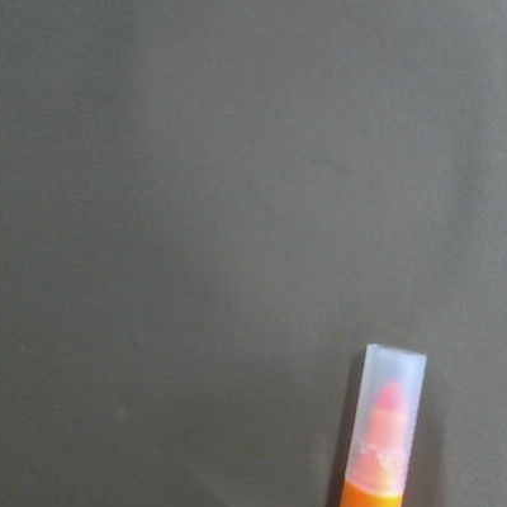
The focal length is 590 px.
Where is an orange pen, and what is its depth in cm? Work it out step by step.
Position in the image: (392, 372)
Opposite edges: (349, 454), (407, 464)
Size in pixels = sqrt((407 - 349)**2 + (464 - 454)**2) = 59 px
Physical size ~ 1.5 cm
Depth = focal length * physical size / size in pixels = 590 * 1.5 / 59 = 15.0 cm
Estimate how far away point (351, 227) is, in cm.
16.3
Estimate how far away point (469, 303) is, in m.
0.162
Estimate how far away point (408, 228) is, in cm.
16.3
